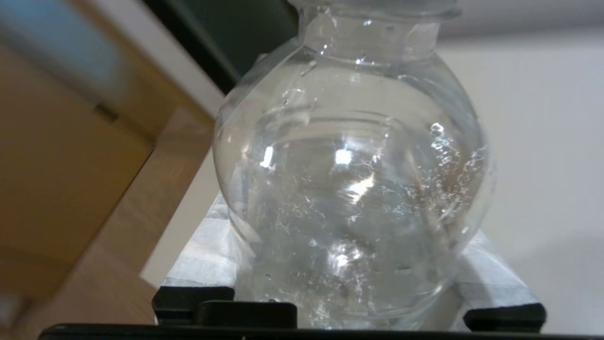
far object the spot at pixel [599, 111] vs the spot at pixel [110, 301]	The spot at pixel [110, 301]
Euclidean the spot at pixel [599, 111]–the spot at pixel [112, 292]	1.5 m
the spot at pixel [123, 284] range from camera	1.2 m
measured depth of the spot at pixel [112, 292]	1.2 m
